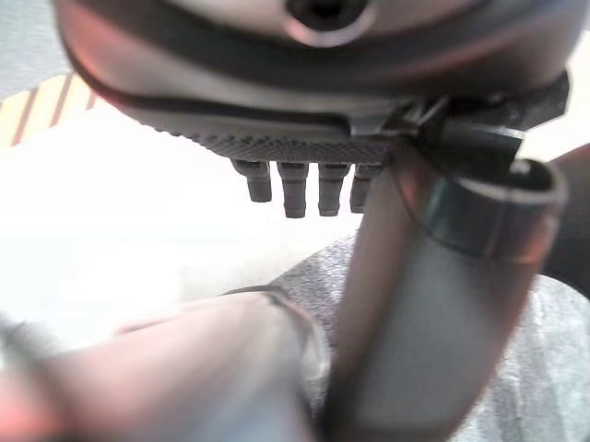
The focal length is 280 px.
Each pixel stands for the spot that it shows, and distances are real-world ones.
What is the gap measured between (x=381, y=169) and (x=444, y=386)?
55 mm

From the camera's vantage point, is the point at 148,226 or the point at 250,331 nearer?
the point at 250,331

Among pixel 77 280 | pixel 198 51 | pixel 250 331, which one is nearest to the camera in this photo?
pixel 198 51

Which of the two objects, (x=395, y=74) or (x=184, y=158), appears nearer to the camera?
(x=395, y=74)

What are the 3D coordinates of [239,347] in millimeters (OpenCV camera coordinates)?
(-22, 35, 86)

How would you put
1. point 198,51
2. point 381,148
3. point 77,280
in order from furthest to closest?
point 77,280 > point 381,148 > point 198,51

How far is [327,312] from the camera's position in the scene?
512 millimetres

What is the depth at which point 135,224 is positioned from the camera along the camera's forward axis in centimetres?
47.9

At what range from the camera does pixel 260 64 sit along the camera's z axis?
5.0cm

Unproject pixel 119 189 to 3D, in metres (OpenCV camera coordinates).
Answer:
(-0.327, -0.075, 0.480)

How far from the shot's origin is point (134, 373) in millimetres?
66

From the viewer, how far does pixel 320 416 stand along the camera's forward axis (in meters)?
0.10

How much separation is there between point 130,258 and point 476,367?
0.53 m

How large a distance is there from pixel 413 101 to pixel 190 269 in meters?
0.49

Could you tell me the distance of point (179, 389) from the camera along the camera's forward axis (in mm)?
66

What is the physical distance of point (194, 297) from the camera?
480 mm

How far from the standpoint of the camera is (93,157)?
0.48 metres

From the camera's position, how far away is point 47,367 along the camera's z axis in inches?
3.57

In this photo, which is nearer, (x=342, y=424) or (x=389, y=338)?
(x=389, y=338)

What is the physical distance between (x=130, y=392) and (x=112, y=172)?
533 mm

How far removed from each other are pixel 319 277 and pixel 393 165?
46.7cm

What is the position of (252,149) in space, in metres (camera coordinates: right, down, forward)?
(-0.016, -0.023, 0.077)

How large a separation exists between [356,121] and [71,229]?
568 millimetres
